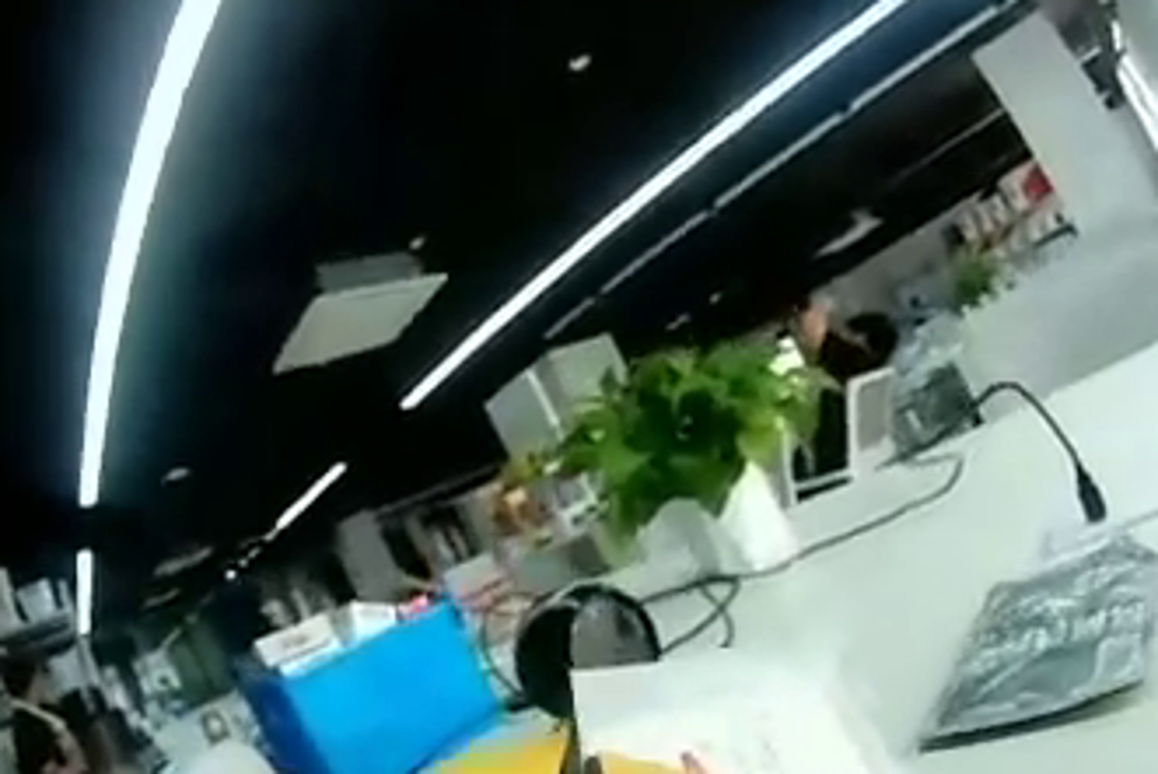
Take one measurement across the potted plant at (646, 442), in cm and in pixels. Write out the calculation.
True size: about 26.7 cm
Edge pixels: (568, 431), (776, 461)
Apparent size = sqrt((776 - 568)^2 + (461 - 431)^2) = 210 px
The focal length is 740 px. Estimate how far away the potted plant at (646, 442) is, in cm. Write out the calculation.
Distance from the camera = focal length * true size / apparent size = 740 * 26.7 / 210 = 94.1 cm
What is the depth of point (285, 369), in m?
4.49
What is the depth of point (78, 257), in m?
2.60
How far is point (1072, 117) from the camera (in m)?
4.28
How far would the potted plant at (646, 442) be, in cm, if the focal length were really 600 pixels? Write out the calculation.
Distance from the camera = focal length * true size / apparent size = 600 * 26.7 / 210 = 76.3 cm
